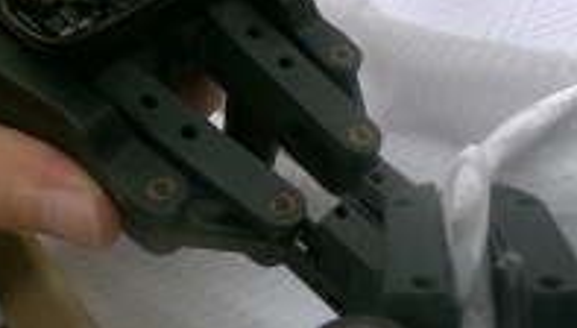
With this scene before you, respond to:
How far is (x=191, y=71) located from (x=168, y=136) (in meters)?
0.036

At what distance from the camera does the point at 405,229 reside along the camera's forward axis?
0.297 ft

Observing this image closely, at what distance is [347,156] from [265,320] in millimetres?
79

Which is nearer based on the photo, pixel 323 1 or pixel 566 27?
pixel 566 27

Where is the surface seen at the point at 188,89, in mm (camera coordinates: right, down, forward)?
(-24, -19, 170)

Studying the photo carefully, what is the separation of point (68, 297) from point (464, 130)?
0.170 metres

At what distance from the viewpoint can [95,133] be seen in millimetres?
131

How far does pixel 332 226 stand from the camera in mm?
133

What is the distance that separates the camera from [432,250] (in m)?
0.083

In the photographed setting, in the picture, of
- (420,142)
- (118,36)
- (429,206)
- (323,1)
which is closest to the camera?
(429,206)

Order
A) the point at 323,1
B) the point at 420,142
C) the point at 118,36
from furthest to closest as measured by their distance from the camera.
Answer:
the point at 323,1 > the point at 420,142 > the point at 118,36

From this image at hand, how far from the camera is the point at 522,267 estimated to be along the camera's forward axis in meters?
0.076

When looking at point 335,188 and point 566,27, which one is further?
point 566,27

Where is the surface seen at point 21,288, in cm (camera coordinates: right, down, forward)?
(-10.8, 5.2, 28.5)

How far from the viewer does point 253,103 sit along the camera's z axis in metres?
0.163

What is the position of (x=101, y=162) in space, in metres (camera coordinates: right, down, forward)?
(-0.035, 0.000, 0.132)

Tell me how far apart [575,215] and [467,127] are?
8.1cm

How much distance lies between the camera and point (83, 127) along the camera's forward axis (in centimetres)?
13.0

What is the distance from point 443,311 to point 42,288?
9.41 inches

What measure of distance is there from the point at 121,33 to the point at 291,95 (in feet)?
0.124

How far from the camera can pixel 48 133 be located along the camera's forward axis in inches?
5.52

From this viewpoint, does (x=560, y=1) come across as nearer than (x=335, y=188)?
No

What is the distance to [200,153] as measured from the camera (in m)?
0.134
